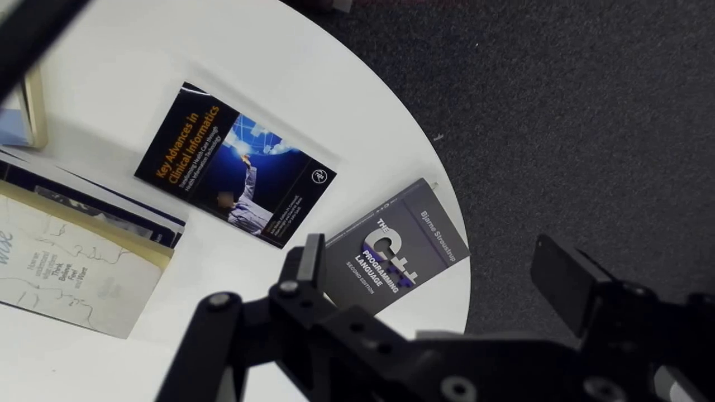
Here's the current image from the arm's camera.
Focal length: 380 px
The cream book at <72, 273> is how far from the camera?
It's about 48.3cm away.
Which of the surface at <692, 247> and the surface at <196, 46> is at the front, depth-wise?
The surface at <196, 46>, by the look of it.
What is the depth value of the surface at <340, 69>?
51.3cm, roughly.
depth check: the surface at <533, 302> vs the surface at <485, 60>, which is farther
The surface at <533, 302>, I'd say.
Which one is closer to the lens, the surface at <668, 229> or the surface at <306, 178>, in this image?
The surface at <306, 178>, it seems.
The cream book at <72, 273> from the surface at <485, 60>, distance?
It's about 125.7cm.
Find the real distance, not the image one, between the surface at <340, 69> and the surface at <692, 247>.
approx 203.3cm
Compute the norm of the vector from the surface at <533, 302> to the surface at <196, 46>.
Just about 177.1cm.
